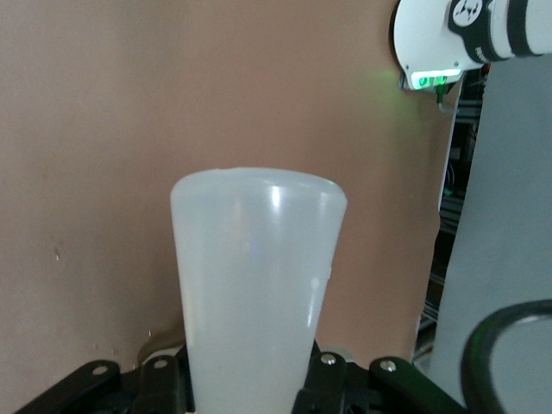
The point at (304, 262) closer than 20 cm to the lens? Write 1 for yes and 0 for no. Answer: 1
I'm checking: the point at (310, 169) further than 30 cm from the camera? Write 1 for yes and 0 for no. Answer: 1
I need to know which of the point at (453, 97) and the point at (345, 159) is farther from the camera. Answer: The point at (453, 97)
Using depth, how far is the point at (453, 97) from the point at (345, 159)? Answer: 31.5 cm
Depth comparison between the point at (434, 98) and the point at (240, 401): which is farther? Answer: The point at (434, 98)
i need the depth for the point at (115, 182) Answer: 36.2 cm
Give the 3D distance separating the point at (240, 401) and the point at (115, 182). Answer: 31.4 cm
